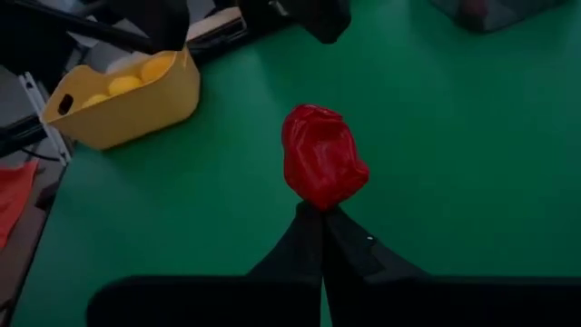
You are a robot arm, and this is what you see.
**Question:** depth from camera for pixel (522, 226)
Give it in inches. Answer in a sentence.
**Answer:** Along the camera's viewing axis, pixel (522, 226) is 8.3 inches out.

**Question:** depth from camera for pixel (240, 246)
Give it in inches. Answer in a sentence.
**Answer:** Along the camera's viewing axis, pixel (240, 246) is 10.9 inches out.

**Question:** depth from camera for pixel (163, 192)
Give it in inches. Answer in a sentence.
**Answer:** Along the camera's viewing axis, pixel (163, 192) is 13.9 inches out.

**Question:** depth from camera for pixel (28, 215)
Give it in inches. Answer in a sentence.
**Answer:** Along the camera's viewing axis, pixel (28, 215) is 16.4 inches out.

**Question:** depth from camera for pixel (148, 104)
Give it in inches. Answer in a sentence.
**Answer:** Along the camera's viewing axis, pixel (148, 104) is 14.9 inches out.

